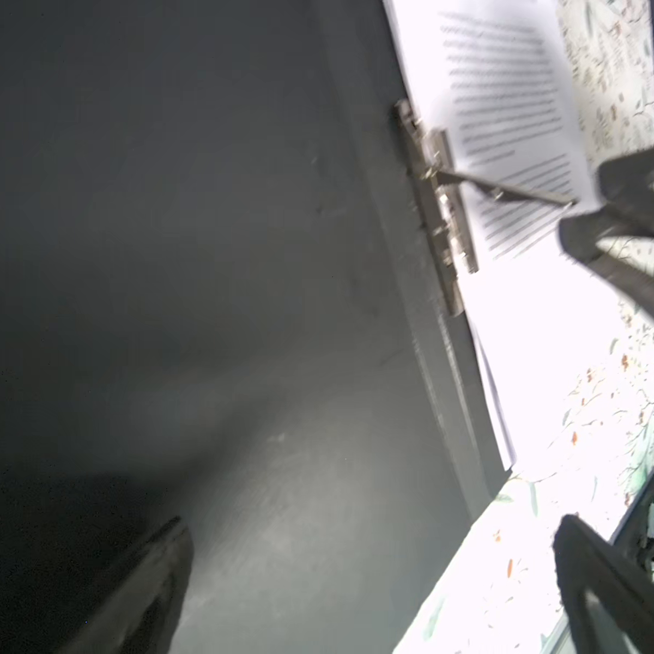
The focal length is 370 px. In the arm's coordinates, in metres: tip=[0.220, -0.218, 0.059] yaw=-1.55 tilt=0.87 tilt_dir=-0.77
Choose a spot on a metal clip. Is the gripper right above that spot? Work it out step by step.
Metal clip: pixel (437, 203)
Where the gripper would land: (288, 496)
Error right in the image ≈ 0.078 m
Error up in the image ≈ 0.118 m
Image right, in the arm's axes = (cos(yaw), sin(yaw)) = (cos(-1.55), sin(-1.55)) = (0.021, -1.000)
Image up, in the arm's axes = (-sin(yaw), cos(yaw)) = (1.000, 0.021)
Move = error right * image right + error up * image up = 0.078 * (0.021, -1.000) + 0.118 * (1.000, 0.021) = (0.120, -0.076) m
Goal = tip + move = (0.220, -0.218) + (0.120, -0.076) = (0.340, -0.294) m
Distance to move = sqrt(0.120^2 + (-0.076)^2) = 0.142 m
Lined up (within 0.02 m)? 0.142 >= 0.02, so no
